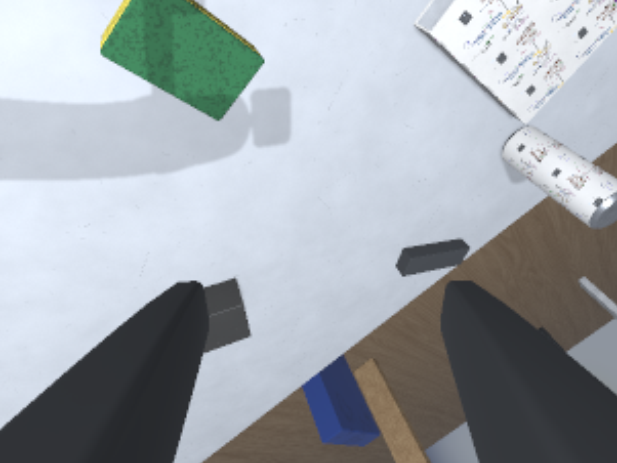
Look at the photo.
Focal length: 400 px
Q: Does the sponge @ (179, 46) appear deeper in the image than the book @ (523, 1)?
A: No
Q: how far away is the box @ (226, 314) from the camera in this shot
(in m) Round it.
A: 0.44 m from the camera.
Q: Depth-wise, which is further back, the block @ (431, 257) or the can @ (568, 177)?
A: The block, I'd say.
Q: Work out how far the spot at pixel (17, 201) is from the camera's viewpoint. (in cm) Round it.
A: 31 cm, roughly.
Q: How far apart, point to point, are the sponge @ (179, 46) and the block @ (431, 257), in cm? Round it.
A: Looks like 42 cm.
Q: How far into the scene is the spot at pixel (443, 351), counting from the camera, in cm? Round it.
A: It's roughly 272 cm from the lens.
